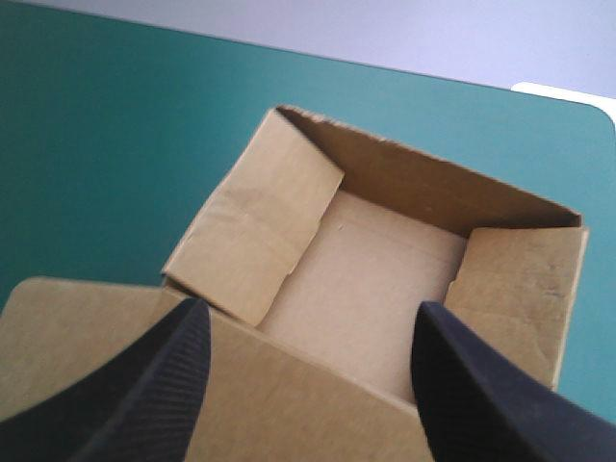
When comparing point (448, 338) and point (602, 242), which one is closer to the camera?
point (448, 338)

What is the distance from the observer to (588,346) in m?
0.448

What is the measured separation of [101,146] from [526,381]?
0.539m

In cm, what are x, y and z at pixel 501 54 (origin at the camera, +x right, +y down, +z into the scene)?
(25.2, -20.0, 62.1)

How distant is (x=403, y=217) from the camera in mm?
500

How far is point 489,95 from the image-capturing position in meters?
0.576

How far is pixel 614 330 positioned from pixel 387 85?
0.353 meters

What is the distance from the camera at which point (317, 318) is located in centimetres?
45.2

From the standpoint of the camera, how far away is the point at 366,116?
561 mm

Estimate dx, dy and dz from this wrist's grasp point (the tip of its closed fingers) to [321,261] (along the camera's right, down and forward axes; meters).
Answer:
(0.014, 0.021, 0.355)

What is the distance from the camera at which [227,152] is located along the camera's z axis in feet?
1.762

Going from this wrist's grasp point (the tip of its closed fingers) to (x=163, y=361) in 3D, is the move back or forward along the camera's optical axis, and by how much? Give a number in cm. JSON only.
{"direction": "back", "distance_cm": 3.5}

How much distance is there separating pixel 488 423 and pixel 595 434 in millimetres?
16

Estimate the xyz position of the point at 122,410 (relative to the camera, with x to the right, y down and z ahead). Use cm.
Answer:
(-2.7, 3.0, 7.1)

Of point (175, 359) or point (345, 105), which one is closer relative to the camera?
point (175, 359)

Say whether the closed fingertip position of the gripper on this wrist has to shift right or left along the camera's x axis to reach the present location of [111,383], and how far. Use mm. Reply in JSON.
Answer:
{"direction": "left", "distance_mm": 34}

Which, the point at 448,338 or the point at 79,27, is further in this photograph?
the point at 79,27

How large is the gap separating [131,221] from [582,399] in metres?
0.462

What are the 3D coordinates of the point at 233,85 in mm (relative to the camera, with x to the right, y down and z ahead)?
(-90, -150, 580)

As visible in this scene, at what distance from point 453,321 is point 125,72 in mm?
578

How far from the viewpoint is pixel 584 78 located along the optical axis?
0.604 m

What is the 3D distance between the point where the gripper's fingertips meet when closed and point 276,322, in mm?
338

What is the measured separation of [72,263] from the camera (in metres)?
0.476

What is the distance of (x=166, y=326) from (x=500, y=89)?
0.573 m

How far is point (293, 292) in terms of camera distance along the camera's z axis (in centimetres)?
46.3
